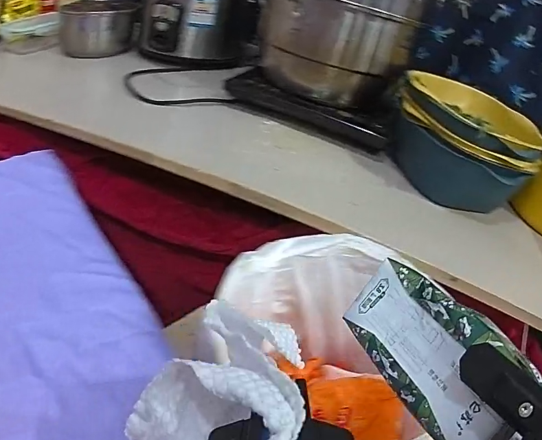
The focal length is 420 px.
**is the camera less than 1000 mm away from point (275, 99)
True or false?**
True.

**What's the additional depth of point (143, 263) compared with point (423, 263) (millimeters)? Roughly is fine.**
262

**Does the camera see point (451, 33) from a shorter distance than point (62, 429)? True or false?**
False.

